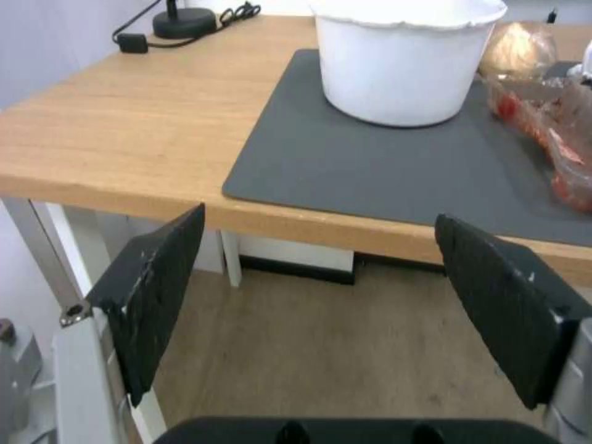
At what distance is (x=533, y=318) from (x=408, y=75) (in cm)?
28.1

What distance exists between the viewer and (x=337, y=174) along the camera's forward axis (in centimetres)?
29.8

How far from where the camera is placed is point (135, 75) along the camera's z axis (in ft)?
1.629

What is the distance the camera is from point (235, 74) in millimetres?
492

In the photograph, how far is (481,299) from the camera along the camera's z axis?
0.096 m

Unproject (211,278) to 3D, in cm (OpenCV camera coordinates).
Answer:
(-37.0, 17.8, 130.0)

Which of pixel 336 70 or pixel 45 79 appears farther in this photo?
pixel 45 79

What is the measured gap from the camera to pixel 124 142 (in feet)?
1.154

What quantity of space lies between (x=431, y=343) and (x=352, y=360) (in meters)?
0.292

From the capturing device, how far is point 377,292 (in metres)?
1.212

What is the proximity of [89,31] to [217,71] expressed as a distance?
610 mm

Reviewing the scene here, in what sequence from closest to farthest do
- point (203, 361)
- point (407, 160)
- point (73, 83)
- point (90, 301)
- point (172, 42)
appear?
1. point (90, 301)
2. point (407, 160)
3. point (73, 83)
4. point (172, 42)
5. point (203, 361)

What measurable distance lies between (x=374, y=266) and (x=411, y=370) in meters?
0.380

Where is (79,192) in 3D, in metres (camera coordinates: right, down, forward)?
(-0.225, -0.025, 0.305)

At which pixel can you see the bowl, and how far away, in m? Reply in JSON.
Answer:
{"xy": [404, 61], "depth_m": 0.308}

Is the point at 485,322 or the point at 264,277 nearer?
the point at 485,322

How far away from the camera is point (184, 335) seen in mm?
1129

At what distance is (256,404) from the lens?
3.118 feet
